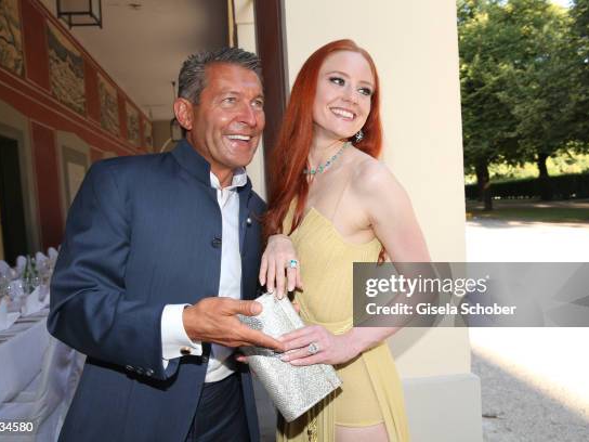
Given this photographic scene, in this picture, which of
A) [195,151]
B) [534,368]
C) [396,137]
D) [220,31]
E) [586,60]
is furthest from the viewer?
[586,60]

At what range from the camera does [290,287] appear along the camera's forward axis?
1.49 metres

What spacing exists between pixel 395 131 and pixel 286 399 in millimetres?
2348

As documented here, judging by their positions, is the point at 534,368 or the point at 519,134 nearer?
the point at 534,368

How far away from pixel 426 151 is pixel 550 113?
2360 cm

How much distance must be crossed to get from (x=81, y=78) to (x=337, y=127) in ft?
33.7

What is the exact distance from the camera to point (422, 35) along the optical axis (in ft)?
10.7

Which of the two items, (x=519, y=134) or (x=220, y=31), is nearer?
(x=220, y=31)

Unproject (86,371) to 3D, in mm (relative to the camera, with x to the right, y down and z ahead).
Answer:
(-594, 427, 1470)

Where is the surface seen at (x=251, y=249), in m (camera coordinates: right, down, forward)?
(-0.14, 0.09, 1.67)

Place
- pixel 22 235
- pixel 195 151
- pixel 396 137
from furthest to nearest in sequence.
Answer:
pixel 22 235 → pixel 396 137 → pixel 195 151

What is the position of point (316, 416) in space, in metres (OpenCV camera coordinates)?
(0.07, 0.64, 1.69)

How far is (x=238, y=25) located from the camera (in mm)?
6034

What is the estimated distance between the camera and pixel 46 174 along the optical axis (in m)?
8.53

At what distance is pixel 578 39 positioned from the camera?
2243cm

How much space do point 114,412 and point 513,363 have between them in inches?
189

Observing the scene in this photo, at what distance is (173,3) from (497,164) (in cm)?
2609

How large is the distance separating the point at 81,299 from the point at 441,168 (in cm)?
257

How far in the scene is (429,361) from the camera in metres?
3.35

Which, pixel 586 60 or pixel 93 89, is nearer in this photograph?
pixel 93 89

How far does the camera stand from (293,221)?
1.80 m

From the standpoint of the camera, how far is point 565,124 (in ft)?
77.2

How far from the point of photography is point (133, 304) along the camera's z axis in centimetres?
129
